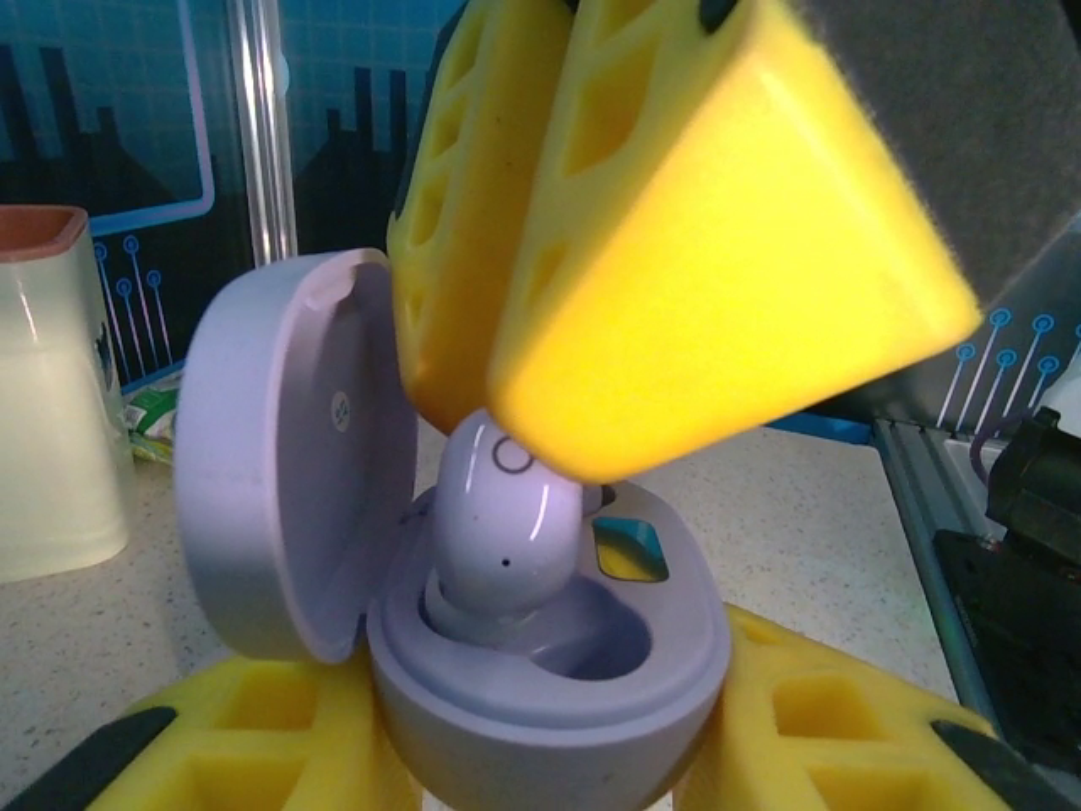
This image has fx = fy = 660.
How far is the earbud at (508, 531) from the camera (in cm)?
6.7
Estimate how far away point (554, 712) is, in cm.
6.5
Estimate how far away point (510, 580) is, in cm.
6.4
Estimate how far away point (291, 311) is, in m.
0.067
